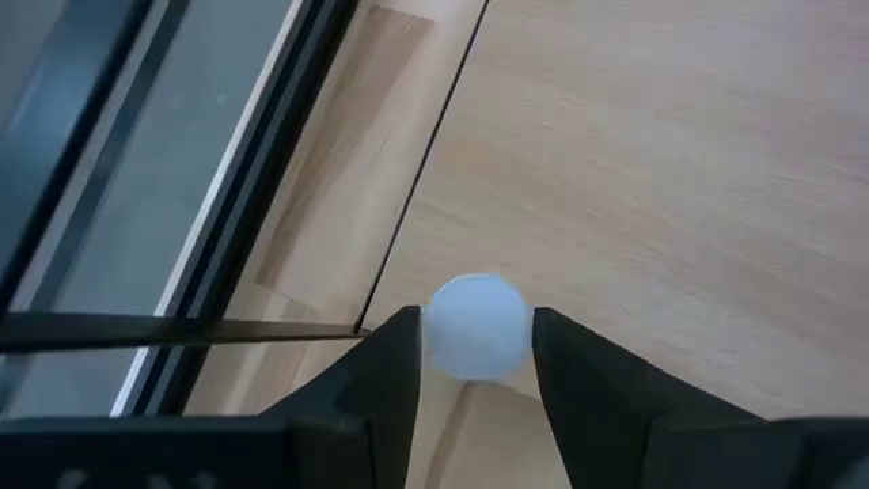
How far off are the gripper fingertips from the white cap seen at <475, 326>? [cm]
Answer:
0.4
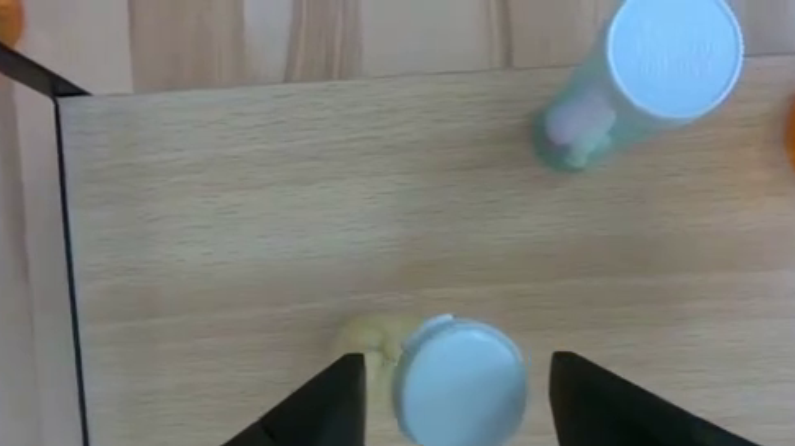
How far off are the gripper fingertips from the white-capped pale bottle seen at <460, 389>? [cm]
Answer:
0.8
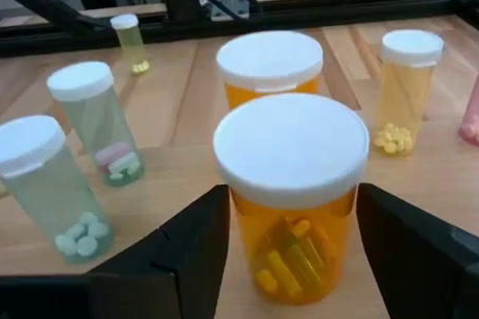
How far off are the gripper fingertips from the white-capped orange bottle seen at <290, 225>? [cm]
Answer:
1.6
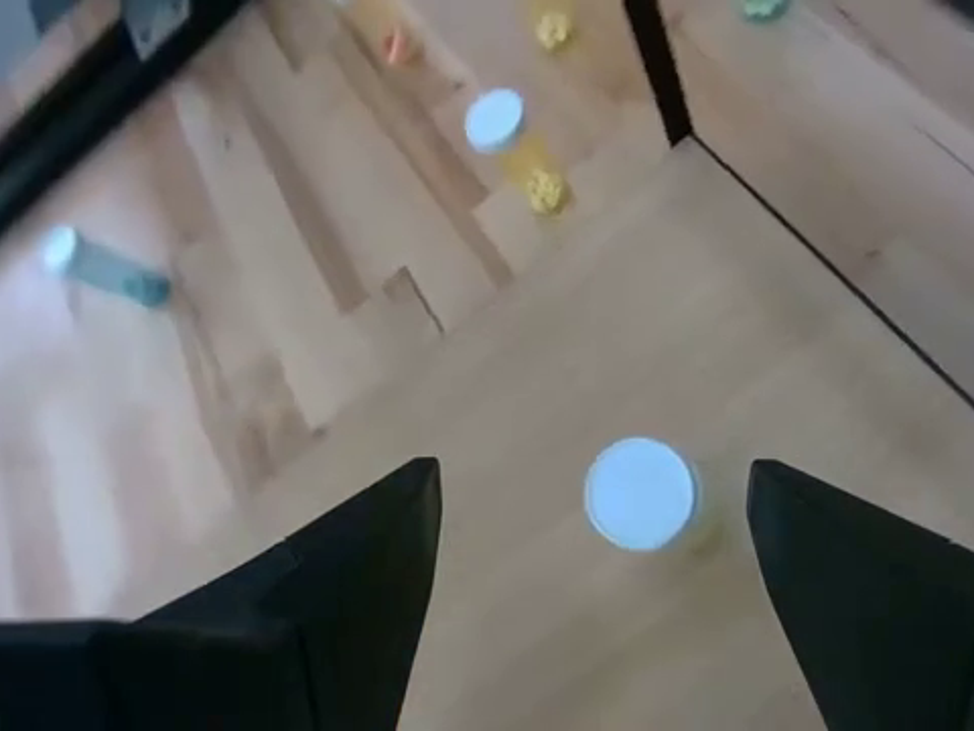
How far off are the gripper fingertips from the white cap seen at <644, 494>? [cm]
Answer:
4.4
